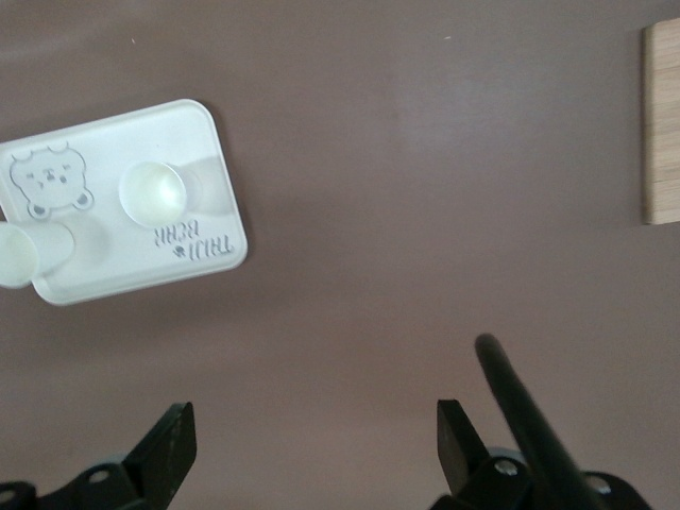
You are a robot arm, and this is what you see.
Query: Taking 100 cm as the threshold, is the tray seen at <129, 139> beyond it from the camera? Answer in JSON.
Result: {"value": false}
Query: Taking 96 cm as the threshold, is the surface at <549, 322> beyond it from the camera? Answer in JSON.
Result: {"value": false}
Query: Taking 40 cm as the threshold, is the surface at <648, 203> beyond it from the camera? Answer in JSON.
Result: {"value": true}
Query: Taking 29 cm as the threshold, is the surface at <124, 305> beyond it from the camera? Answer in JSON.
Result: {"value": true}
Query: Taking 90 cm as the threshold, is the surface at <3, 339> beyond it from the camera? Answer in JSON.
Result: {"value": false}
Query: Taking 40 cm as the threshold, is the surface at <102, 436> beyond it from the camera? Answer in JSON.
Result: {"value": true}
